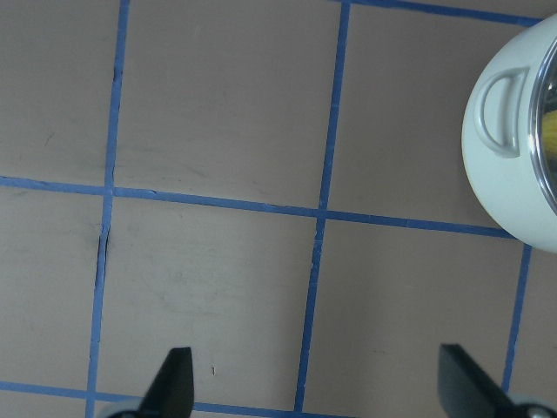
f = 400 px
which direction should the robot hand go, and how much, to face the lid straight on
[cm] Use a full sentence.
Answer: In the plane perpendicular to the gripper's axis, the tool must move to align with the lid by 19.3 cm right and 12.7 cm up.
How far past the fingertips, in the pointing direction, is the lid, in cm? Use a full sentence.
Answer: The approach-axis offset between the TCP and the lid is 16.6 cm.
